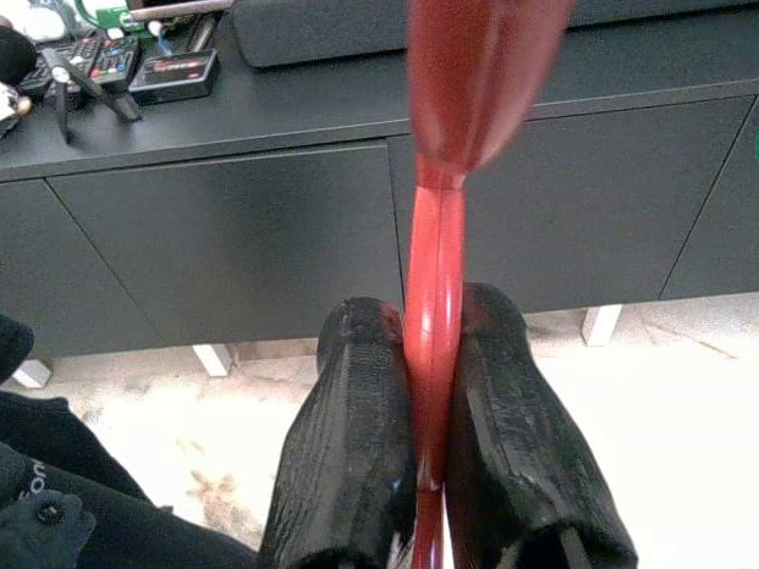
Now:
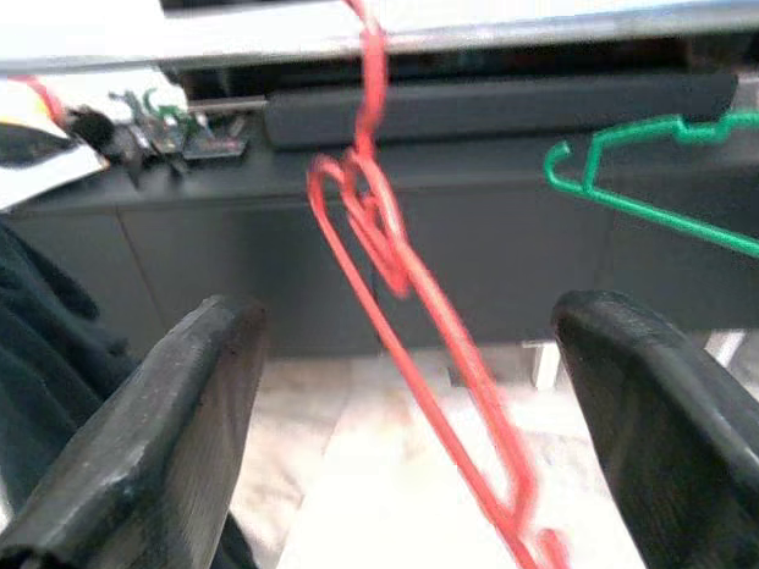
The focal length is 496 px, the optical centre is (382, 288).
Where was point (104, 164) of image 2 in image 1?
[20, 105]
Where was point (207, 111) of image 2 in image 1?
[159, 16]
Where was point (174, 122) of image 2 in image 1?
[119, 34]
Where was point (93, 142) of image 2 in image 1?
[5, 73]
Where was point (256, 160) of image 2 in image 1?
[230, 86]
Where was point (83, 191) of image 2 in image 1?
out of view
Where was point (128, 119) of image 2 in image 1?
[58, 31]
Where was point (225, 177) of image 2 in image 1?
[189, 116]
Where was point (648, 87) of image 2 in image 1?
out of view
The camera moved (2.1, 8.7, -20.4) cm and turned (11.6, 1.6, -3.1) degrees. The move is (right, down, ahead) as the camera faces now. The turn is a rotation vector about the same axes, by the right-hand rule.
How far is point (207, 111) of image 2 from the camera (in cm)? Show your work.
In image 1: (159, 16)
Lens distortion: small
Without the rotation = (159, 16) rotated by (-11.6, -1.6, 3.1) degrees = (173, 122)
Parallax in x = 173 - 207 = -34 px
Pixels from centre = 173 - 382 = -209 px
Depth = (focal length · move right - pixels from centre · move ahead) / parallax = (496 · 2.1 - (-209) · (-20.4)) / (-34) = (1041.6 - 4263.6) / (-34) = -3222 / (-34) = 94.8 cm
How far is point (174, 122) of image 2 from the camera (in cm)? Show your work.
In image 1: (119, 34)
Lens distortion: small
Without the rotation = (119, 34) rotated by (-11.6, -1.6, 3.1) degrees = (134, 135)
Parallax in x = 134 - 174 = -40 px
Pixels from centre = 134 - 382 = -248 px
Depth = (focal length · move right - pixels from centre · move ahead) / parallax = (496 · 2.1 - (-248) · (-20.4)) / (-40) = (1041.6 - 5059.2) / (-40) = -4017.6 / (-40) = 100.4 cm
